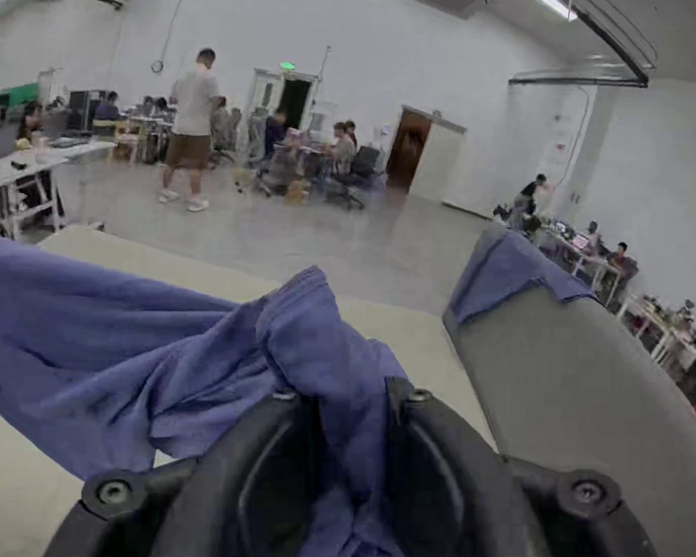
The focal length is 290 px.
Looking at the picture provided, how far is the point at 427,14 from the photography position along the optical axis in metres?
4.668

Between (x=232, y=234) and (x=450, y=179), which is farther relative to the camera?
(x=450, y=179)

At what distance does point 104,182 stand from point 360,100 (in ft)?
17.758

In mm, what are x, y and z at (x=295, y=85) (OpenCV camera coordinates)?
(-1199, -4354, 5535)

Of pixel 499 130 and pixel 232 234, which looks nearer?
pixel 232 234

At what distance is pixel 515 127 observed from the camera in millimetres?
5963

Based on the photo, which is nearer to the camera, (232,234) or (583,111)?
(232,234)

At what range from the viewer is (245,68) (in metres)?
5.224

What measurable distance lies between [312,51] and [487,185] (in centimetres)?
549.1

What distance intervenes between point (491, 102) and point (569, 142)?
2.264 m

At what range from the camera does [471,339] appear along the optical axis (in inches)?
39.90

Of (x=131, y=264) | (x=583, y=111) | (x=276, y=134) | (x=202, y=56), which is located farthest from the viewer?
(x=583, y=111)

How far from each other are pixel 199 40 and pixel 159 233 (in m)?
6.103

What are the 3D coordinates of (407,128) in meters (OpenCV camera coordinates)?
(1.428, -3.548, 6.186)

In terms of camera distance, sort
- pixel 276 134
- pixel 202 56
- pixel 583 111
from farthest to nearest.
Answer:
pixel 583 111 → pixel 276 134 → pixel 202 56

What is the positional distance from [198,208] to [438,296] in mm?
2650

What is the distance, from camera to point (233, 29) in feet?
15.432

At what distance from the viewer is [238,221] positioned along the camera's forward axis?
113.67 inches

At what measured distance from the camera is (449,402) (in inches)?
34.21

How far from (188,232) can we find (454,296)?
7.632 ft

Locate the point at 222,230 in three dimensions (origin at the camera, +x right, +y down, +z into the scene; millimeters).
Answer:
(-1214, -459, 2614)

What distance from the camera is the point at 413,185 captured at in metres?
6.857

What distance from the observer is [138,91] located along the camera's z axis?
511.6 cm
